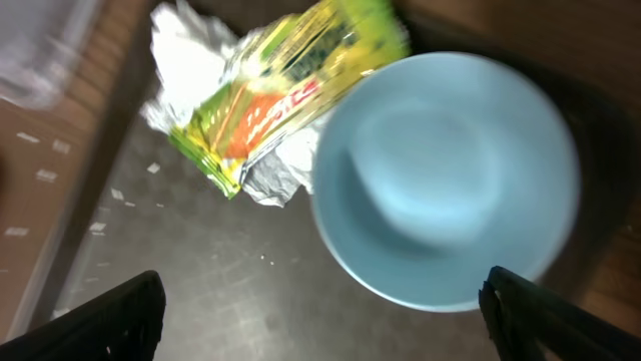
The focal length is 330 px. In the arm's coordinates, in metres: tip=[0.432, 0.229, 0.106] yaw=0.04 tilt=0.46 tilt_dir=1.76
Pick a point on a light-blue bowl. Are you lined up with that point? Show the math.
Light-blue bowl: at (448, 175)
Where the gripper would land: (327, 255)
Offset right in the picture: about 0.071 m
Offset up in the picture: about 0.040 m
Picture right, in the arm's axes = (cos(yaw), sin(yaw)) = (cos(0.04), sin(0.04)) = (0.999, 0.040)
Picture up, in the arm's axes = (-sin(yaw), cos(yaw)) = (-0.040, 0.999)
Move = offset right * picture right + offset up * picture up = 0.071 * (0.999, 0.040) + 0.040 * (-0.040, 0.999) = (0.069, 0.043) m
Goal = tip + move = (0.432, 0.229) + (0.069, 0.043) = (0.501, 0.272) m
Distance to move = sqrt(0.069^2 + 0.043^2) = 0.081 m
Lined up (within 0.02 m)? 0.081 >= 0.02, so no
